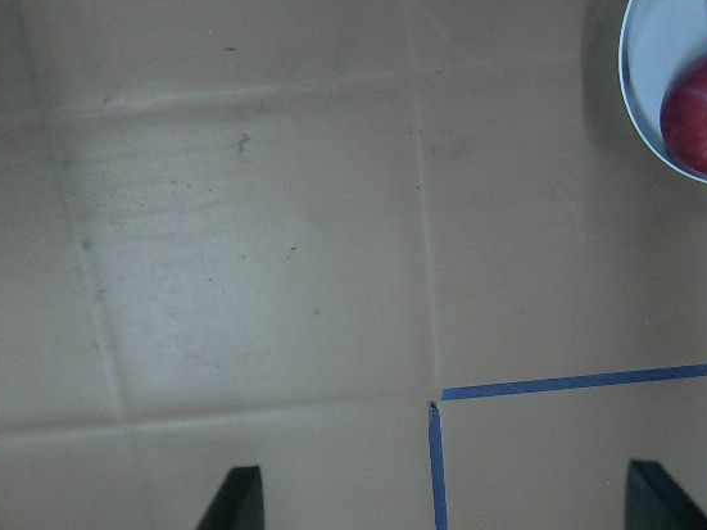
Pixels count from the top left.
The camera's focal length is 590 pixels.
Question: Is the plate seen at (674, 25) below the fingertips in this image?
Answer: no

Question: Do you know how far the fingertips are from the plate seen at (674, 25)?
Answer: about 359 millimeters

